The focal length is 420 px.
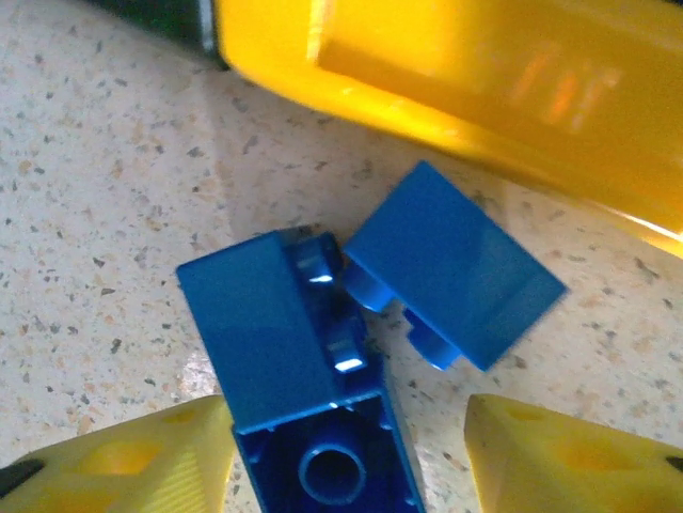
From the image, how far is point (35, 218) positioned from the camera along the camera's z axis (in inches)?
4.13

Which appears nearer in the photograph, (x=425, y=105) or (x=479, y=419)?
(x=425, y=105)

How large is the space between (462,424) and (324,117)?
0.08 metres

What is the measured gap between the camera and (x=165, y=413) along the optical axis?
0.08 metres

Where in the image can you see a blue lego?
(304, 374)

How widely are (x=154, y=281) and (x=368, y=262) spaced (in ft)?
0.21

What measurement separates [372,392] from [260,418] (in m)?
0.02

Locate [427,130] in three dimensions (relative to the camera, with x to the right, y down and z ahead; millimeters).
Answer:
(12, -19, 61)

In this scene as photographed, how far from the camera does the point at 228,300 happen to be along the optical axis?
70 mm

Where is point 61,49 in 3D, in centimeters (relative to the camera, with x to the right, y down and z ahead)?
(-6.7, -5.0, 9.9)

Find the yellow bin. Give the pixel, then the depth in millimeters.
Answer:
(459, 75), 54 millimeters

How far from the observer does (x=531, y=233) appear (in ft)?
0.31

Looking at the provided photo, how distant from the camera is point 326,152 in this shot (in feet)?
0.32

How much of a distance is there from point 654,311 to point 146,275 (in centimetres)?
12.1

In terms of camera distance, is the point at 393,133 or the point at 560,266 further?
the point at 560,266

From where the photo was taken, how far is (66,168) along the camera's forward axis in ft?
0.34

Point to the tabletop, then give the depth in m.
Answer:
(96, 160), 0.101 m

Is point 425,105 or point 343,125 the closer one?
point 425,105

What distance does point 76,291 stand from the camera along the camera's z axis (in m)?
0.11

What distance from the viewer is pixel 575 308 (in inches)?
3.76
